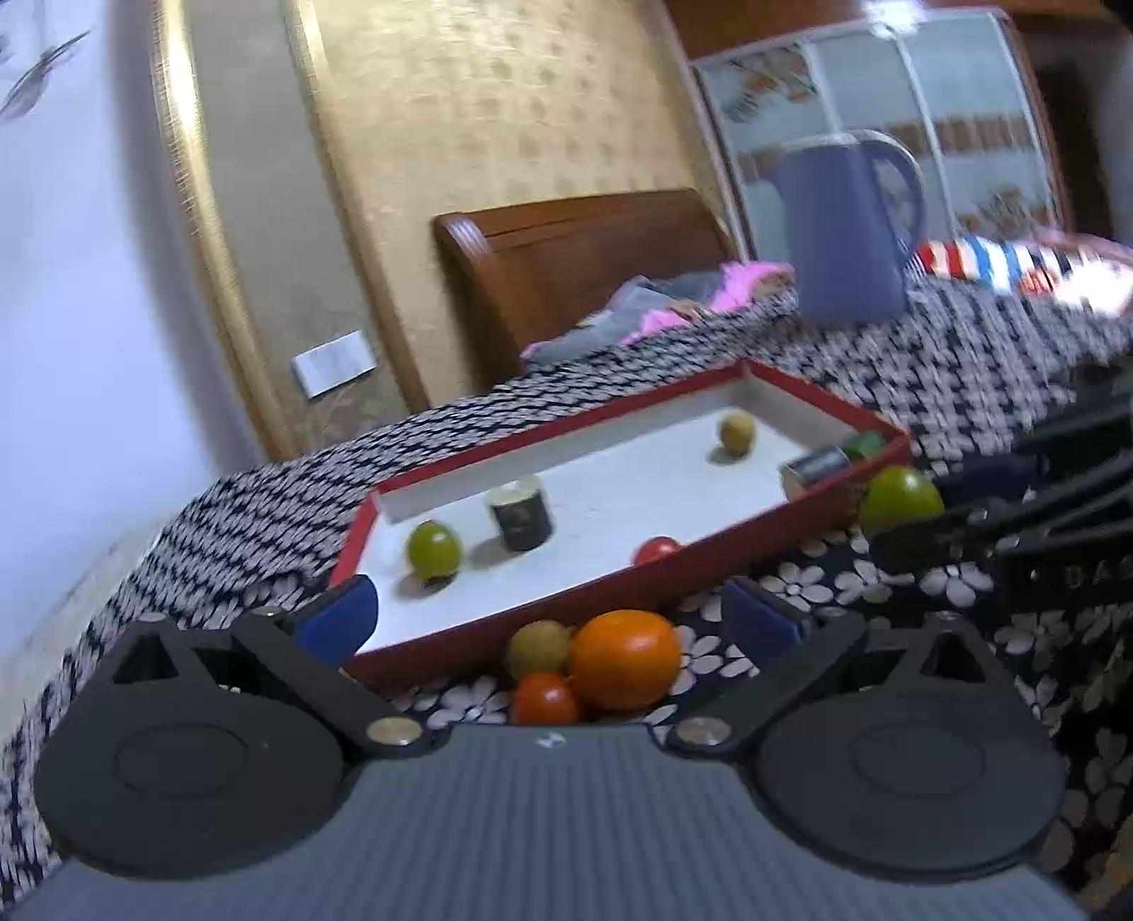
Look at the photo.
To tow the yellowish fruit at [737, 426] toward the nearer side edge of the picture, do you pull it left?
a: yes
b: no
b
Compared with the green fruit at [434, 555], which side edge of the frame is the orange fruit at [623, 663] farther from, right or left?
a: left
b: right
a
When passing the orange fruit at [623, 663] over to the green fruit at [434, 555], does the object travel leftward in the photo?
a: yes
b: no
a
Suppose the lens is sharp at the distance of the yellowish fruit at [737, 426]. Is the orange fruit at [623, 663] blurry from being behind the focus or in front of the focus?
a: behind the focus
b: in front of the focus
b
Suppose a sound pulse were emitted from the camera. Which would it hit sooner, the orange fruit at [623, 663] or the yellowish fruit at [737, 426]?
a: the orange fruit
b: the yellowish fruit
a
